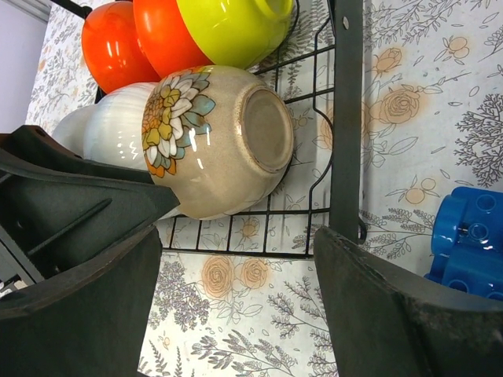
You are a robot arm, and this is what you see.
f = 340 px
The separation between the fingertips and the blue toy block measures 13.8 centimetres.
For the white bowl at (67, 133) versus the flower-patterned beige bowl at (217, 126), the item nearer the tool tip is the flower-patterned beige bowl.
